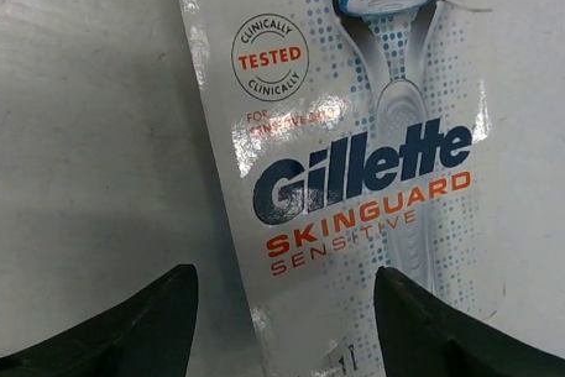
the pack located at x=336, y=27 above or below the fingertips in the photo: Above
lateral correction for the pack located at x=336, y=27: Right
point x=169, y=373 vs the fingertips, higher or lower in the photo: Lower
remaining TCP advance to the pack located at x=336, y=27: 5.5 cm
